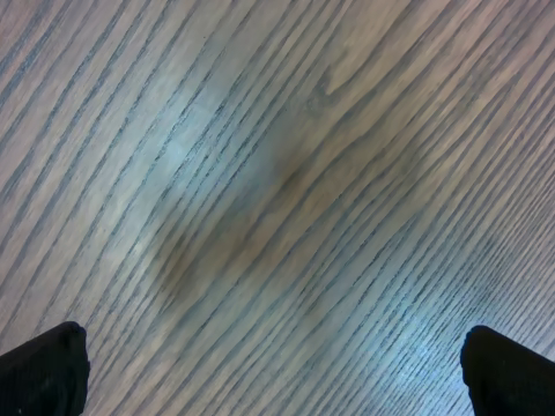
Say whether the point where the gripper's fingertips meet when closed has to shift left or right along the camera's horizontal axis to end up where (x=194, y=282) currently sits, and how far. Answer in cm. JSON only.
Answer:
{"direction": "left", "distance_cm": 3.9}

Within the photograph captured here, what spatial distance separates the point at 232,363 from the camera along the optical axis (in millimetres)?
179

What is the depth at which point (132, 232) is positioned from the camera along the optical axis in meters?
0.17

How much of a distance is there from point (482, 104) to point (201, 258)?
0.14m

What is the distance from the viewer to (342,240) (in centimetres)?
17.2

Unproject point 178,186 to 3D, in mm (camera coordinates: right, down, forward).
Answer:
(-44, -10, 168)

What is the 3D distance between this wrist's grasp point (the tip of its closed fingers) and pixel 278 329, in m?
0.09

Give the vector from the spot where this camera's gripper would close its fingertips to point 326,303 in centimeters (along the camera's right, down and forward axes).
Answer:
(2.2, 1.0, 8.1)

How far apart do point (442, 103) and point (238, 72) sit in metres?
0.09

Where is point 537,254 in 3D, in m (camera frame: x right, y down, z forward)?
(0.124, 0.022, 0.176)

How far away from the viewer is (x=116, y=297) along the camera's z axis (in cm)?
17.3

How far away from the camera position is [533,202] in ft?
0.56

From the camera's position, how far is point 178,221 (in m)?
0.17

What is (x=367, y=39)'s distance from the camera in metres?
0.16

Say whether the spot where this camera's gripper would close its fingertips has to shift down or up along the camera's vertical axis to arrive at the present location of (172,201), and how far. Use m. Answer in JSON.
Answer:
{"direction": "up", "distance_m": 0.037}

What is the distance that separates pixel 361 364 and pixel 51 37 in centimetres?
20.2

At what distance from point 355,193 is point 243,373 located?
101 millimetres

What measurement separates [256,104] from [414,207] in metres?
0.09

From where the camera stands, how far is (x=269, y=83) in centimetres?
16.3

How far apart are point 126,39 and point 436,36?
0.13m

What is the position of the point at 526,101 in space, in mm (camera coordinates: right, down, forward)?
(113, -48, 166)

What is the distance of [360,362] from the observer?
0.592 feet
